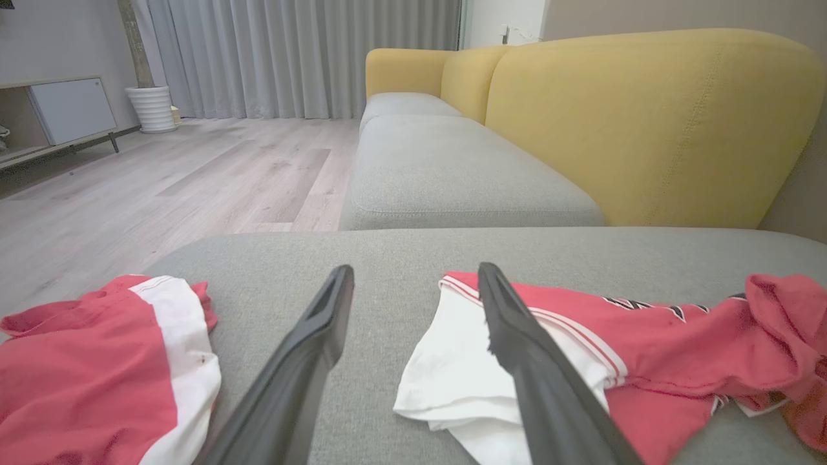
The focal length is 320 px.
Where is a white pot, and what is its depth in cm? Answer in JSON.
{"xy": [152, 108], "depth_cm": 261.7}
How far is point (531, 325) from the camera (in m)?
0.078
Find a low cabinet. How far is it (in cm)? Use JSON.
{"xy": [64, 110], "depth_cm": 170.2}
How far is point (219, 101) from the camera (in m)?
3.349
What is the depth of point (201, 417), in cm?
19.1
